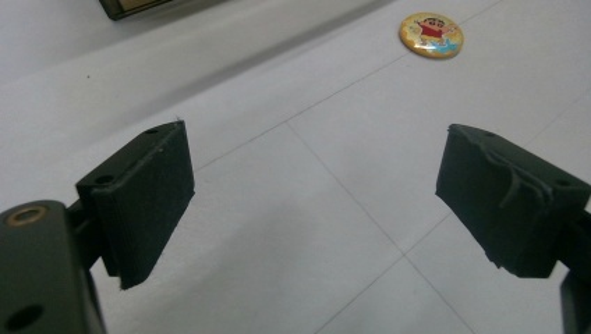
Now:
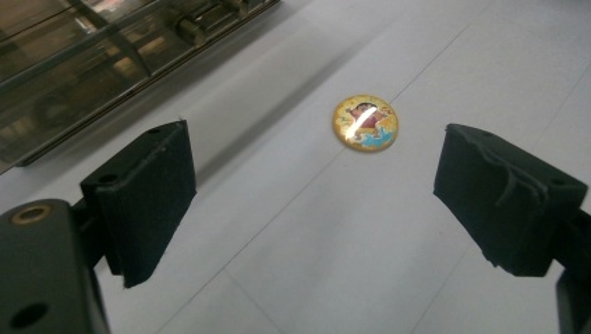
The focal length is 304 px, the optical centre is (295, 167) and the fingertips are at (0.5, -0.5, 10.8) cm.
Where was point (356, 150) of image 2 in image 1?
[419, 55]
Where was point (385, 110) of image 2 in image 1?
[452, 26]
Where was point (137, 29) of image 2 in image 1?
out of view
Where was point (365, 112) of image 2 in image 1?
[432, 25]
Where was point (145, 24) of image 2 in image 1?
out of view
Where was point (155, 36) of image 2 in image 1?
out of view
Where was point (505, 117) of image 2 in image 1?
[571, 52]
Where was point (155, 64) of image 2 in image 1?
out of view
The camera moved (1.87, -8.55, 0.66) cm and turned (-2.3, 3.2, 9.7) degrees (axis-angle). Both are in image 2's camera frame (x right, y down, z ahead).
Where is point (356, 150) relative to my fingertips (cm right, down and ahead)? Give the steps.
Match in image 1: (419, 55)
Lens distortion: small
Corrected for the turn = (419, 55) rotated by (2.3, -3.2, -9.7) degrees = (380, 25)
Parallax in y = 25 − 150 = -125 px
Pixels from centre = 25 − 167 = -142 px
Depth = (focal length × move down − pixels from centre × move ahead) / parallax = (304 × (-8.55) − (-142) × 0.66) / (-125) = (-2599.2 − (-93.72)) / (-125) = -2505.48 / (-125) = 20.0 cm
Right of the camera = (x − centre x) × depth / focal length = (356 − 295) × 20.0 / 304 = 4.0 cm
Down from the camera = (y − centre y) × depth / focal length = (150 − 167) × 20.0 / 304 = -1.1 cm
From the fingertips = (right, down, depth) − fingertips = (4.0, -1.1, 20.0) − (0.5, -0.5, 10.8) = (3.5, -0.6, 9.2) cm
Between the fingers? no
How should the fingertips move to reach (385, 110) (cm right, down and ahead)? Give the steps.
Match in image 1: (452, 26)
Lens distortion: small
Corrected for the turn = (452, 26) rotated by (2.3, -3.2, -9.7) degrees = (408, -9)
Parallax in y = -9 − 110 = -119 px
Pixels from centre = -9 − 167 = -176 px
Depth = (focal length × move down − pixels from centre × move ahead) / parallax = (304 × (-8.55) − (-176) × 0.66) / (-119) = (-2599.2 − (-116.16)) / (-119) = -2483.04 / (-119) = 20.9 cm
Right of the camera = (x − centre x) × depth / focal length = (385 − 295) × 20.9 / 304 = 6.2 cm
Down from the camera = (y − centre y) × depth / focal length = (110 − 167) × 20.9 / 304 = -3.9 cm
From the fingertips = (right, down, depth) − fingertips = (6.2, -3.9, 20.9) − (0.5, -0.5, 10.8) = (5.7, -3.4, 10.1) cm
Between the fingers? no
